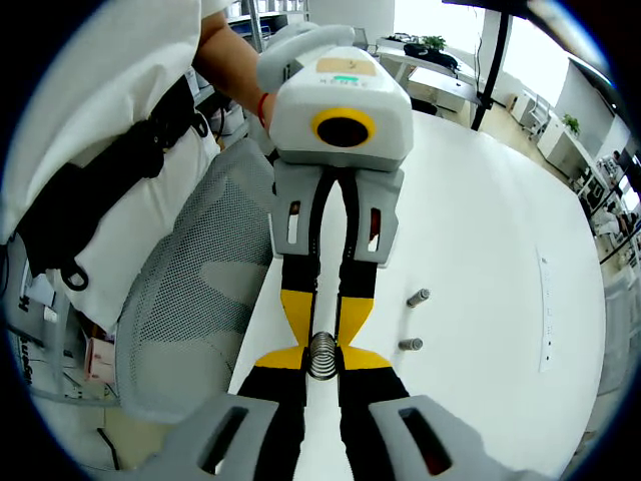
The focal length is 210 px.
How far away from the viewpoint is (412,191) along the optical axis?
388 millimetres

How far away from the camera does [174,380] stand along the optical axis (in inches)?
7.28

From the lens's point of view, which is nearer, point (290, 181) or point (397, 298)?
point (290, 181)

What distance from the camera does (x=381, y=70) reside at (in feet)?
0.227

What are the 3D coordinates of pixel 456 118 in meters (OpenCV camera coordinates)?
(1.710, -1.685, 1.957)

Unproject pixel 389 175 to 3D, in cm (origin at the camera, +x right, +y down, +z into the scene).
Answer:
(4.2, -4.7, 12.7)

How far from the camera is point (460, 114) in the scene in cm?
203.0

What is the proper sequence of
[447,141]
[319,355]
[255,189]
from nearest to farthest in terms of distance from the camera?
[319,355]
[255,189]
[447,141]

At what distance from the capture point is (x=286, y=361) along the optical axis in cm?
8.6

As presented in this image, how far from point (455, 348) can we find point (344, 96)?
1.114 ft

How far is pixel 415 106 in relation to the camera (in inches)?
58.42

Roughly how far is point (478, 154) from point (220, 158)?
651 millimetres

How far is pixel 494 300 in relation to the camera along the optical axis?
10.91 inches

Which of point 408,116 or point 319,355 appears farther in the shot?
point 319,355

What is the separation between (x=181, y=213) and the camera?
0.232 m

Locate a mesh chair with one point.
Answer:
(180, 300)

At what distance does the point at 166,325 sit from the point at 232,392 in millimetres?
137

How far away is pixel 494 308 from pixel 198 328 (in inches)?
18.76
